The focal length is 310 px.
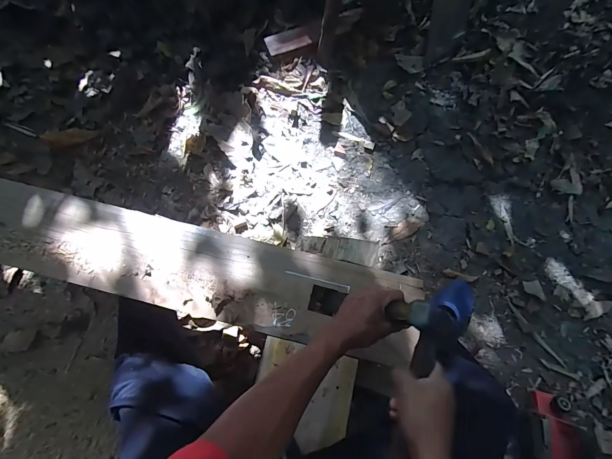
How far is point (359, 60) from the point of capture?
1.28 metres

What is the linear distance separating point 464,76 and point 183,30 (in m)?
1.12

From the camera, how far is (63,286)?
977mm

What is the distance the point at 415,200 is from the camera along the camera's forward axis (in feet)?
3.66

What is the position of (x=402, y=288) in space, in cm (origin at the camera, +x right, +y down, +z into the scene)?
(18.7, 11.4, 60.8)

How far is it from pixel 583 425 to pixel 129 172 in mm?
1601

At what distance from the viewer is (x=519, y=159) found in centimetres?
117.7

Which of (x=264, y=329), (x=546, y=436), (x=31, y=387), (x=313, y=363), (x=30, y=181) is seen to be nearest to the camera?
(x=313, y=363)

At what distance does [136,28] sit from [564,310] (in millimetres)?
1972

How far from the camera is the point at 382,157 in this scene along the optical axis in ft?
3.83

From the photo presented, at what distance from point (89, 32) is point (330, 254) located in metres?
1.45

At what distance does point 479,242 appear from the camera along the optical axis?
1.06 meters

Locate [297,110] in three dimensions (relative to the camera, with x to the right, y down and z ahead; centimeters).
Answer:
(-3.4, -45.9, 120.6)

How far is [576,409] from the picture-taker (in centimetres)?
89.0

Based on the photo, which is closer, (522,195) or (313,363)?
(313,363)

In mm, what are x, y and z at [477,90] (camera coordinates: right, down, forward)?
(686, -557, 1255)

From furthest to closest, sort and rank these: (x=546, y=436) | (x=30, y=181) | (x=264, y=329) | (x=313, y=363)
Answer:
(x=30, y=181)
(x=546, y=436)
(x=264, y=329)
(x=313, y=363)

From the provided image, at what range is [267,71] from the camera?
1.26 meters

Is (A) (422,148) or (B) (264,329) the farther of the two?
(A) (422,148)

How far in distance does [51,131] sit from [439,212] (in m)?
1.41

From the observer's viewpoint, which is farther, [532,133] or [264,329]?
[532,133]

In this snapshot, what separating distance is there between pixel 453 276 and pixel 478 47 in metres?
0.97

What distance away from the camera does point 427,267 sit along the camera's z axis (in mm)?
1024
